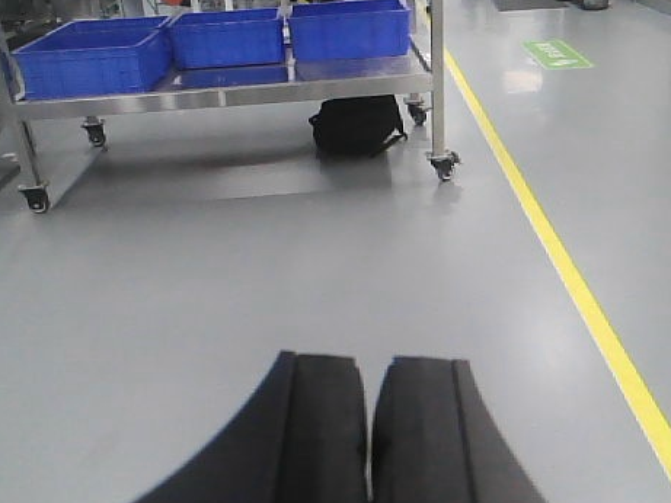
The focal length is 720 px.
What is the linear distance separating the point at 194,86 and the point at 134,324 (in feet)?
3.088

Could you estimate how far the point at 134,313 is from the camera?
185.1 cm

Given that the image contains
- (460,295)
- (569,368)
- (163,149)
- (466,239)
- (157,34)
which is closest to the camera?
(569,368)

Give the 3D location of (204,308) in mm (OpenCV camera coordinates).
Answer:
(-333, 147, 1852)

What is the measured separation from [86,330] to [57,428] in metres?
0.356

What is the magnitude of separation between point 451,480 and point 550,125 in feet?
10.082

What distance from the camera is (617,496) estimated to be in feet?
4.048

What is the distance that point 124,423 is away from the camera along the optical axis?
1.475m

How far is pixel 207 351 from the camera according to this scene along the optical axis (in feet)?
5.518

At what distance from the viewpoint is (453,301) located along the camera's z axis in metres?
1.809

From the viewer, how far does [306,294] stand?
188.2 centimetres

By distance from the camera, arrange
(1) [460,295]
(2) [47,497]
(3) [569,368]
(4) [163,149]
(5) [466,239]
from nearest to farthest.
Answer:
(2) [47,497] → (3) [569,368] → (1) [460,295] → (5) [466,239] → (4) [163,149]

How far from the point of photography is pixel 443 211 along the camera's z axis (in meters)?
2.291

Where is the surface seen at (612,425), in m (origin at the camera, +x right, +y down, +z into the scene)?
(0.536, 0.337, 1.392)

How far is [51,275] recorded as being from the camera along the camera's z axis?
2.069 m

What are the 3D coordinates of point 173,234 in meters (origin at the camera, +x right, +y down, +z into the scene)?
(-0.500, -0.052, 2.254)

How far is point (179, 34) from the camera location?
8.644 ft

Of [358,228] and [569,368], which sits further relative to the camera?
[358,228]

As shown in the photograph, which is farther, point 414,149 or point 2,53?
point 414,149

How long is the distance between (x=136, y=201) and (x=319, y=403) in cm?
251.6

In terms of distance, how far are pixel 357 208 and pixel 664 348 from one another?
1.064m

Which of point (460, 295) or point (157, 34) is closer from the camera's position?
point (460, 295)

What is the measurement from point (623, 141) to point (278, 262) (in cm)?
152.1
